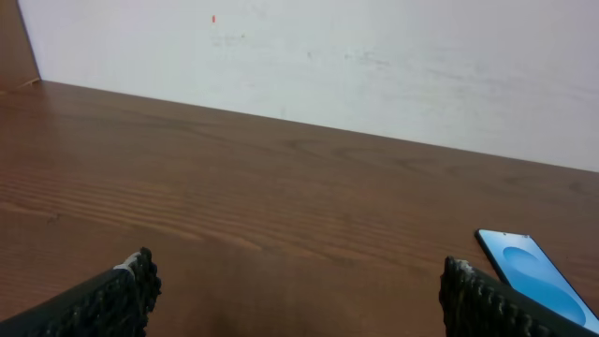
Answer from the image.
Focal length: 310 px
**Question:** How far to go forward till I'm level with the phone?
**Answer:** Estimated 18.6 centimetres.

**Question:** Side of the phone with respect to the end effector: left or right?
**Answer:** Right, that's it.

